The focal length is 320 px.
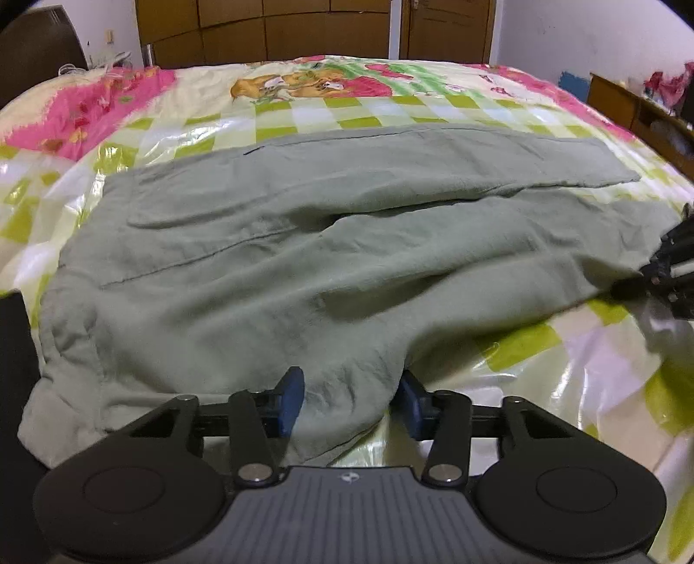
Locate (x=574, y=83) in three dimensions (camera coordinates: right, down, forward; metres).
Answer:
(1.573, -1.486, 1.429)

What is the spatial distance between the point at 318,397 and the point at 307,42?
2.313 m

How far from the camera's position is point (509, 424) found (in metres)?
0.076

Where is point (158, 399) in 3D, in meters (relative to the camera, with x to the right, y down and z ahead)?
(-0.092, 0.049, 0.132)

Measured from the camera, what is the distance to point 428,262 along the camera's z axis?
0.581ft

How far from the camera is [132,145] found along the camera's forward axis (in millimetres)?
332

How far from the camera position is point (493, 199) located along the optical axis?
238 millimetres

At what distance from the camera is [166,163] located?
30.6cm

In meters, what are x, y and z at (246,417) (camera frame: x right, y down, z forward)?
(-0.028, 0.033, 0.083)

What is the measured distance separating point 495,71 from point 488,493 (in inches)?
58.57

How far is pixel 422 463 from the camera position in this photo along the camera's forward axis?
12.6 centimetres

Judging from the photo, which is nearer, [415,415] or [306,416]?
[415,415]

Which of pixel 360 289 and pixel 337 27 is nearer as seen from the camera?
pixel 360 289

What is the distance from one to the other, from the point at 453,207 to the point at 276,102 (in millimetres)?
389

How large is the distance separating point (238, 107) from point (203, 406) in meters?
0.559

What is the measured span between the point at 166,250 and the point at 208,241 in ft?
0.110

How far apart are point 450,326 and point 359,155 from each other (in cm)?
23.1

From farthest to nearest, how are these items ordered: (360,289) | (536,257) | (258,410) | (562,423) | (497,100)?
(497,100)
(536,257)
(360,289)
(258,410)
(562,423)

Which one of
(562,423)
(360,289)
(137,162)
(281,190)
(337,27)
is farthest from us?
(337,27)

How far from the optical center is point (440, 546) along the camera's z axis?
0.039 m

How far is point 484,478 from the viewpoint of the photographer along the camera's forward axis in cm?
5.5

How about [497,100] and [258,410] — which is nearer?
[258,410]

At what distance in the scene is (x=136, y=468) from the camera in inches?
2.01
